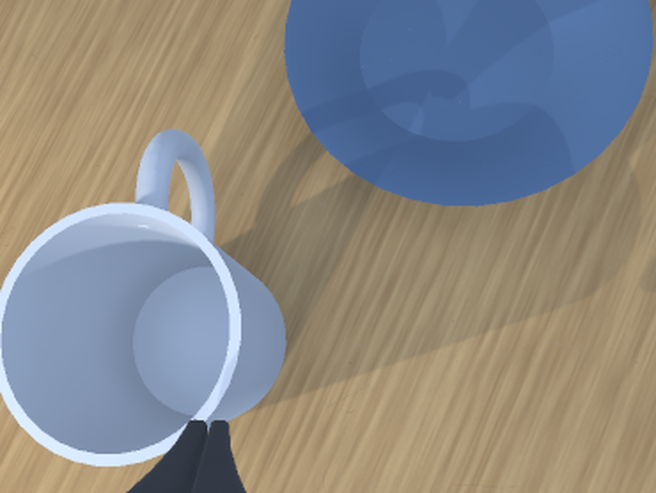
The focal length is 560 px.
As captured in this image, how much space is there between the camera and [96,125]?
26.3cm

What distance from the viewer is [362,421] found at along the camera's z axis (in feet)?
0.76

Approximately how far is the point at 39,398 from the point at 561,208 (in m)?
0.21

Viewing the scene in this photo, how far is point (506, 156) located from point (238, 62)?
0.13 meters

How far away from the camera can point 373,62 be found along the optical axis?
25.8 cm

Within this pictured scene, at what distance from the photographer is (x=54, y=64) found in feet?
0.89

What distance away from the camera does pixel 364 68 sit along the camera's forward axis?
258 millimetres

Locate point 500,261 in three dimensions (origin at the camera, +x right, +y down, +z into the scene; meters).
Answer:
(0.072, 0.007, 0.242)

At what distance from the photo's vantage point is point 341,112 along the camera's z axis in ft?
0.80

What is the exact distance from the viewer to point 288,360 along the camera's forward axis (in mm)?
238

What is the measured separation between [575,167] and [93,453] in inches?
7.89

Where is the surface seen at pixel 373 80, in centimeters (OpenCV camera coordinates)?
(2.0, -7.4, 25.6)

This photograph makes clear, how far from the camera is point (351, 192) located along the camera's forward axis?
0.25m

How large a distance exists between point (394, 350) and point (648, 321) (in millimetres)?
101
